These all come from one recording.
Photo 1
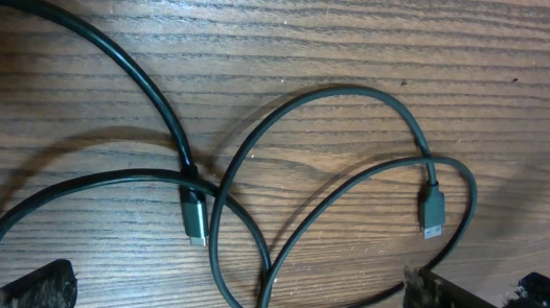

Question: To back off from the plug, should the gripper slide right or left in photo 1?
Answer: left

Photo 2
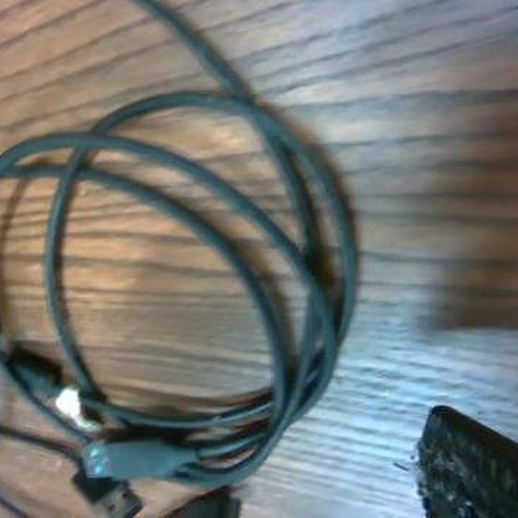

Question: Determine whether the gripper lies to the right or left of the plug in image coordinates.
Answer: right

